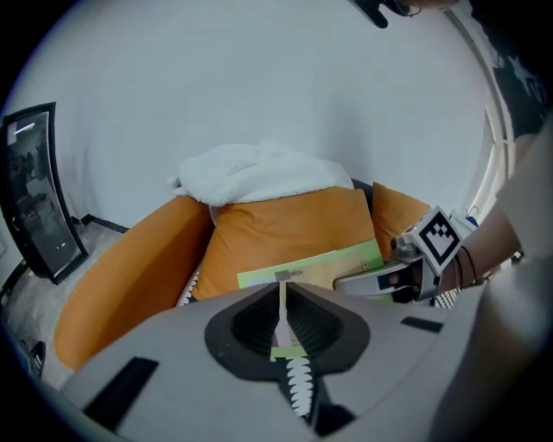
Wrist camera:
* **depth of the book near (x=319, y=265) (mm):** 177
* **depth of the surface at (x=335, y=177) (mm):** 420
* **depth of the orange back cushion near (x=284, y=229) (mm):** 278
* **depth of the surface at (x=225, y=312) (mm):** 60
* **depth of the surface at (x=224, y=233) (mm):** 270
